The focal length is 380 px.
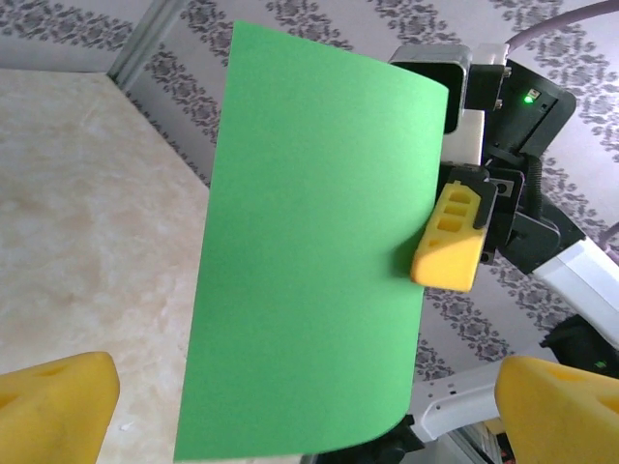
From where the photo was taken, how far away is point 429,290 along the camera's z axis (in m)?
0.79

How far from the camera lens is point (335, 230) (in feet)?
0.50

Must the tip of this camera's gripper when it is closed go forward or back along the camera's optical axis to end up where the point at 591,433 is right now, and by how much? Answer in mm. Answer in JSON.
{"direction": "back", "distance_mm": 29}

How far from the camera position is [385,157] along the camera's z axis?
154 mm

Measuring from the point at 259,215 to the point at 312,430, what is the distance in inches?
4.06

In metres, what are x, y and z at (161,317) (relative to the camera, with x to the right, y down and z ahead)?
(-0.186, 0.108, 0.498)

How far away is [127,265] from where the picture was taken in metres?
0.51

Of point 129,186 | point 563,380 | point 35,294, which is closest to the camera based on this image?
point 563,380

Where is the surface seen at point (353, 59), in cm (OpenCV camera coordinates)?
(1.8, -6.4, 13.7)

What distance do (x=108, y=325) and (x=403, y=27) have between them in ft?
2.10

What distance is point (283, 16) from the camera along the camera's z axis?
0.69 m

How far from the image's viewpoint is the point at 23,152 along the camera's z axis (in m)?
0.49

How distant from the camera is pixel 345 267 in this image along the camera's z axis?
160 mm

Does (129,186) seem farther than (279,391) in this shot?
Yes

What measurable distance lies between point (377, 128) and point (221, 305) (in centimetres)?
9.2

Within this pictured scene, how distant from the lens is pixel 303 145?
0.14 meters

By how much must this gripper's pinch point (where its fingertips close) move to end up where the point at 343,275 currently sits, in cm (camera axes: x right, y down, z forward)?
(1.6, -1.7, 6.7)

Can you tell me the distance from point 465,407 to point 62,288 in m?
0.50

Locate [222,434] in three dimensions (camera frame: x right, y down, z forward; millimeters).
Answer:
(-33, 83, 157)

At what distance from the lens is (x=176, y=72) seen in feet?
2.56

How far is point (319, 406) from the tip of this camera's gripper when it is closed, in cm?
8.8

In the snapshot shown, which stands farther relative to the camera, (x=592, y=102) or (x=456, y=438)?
(x=456, y=438)

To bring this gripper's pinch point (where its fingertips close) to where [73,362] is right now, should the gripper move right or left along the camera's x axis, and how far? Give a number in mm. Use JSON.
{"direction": "left", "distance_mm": 52}

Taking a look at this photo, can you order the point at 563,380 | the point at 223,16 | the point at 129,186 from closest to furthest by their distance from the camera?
the point at 563,380 < the point at 129,186 < the point at 223,16

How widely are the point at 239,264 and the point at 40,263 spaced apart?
15.37 inches

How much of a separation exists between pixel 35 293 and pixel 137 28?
1.901 ft

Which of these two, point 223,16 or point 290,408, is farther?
point 223,16
